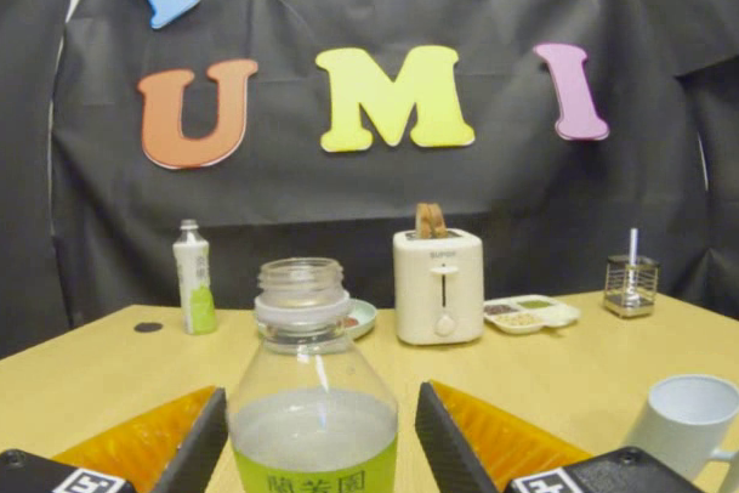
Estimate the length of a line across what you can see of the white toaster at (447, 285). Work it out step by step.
True size ≈ 12.3 cm
Edge pixels: (394, 287), (483, 285)
Apparent size = √((483 − 394)² + (287 − 285)²) = 89 px
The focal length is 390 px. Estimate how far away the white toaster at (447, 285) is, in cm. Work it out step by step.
Distance from the camera = focal length × true size ÷ apparent size = 390 × 12.3 ÷ 89 = 53.9 cm
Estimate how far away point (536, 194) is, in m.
0.761
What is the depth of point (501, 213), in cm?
77.3
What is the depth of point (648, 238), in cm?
72.9
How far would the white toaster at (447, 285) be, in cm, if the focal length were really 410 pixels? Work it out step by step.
Distance from the camera = focal length × true size ÷ apparent size = 410 × 12.3 ÷ 89 = 56.7 cm
